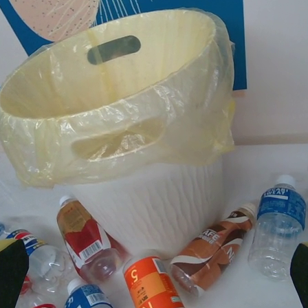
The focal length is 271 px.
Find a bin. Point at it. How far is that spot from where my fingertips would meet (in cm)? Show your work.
Where the fingertips would meet: pixel (159, 254), depth ~ 9.4 cm
Bin: pixel (143, 137), depth ~ 24.0 cm
Ahead = object depth - fingertip depth = 24.0 - 9.4 = 14.6 cm
Right of the fingertips ~ -1.2 cm
Down from the fingertips ~ -5.2 cm
Distance = sqrt(ahead**2 + right**2 + down**2) = sqrt(14.6**2 + (-1.2)**2 + (-5.2)**2) = 15.5 cm
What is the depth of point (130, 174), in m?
0.273
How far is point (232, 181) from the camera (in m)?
0.505
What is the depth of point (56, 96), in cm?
40.9
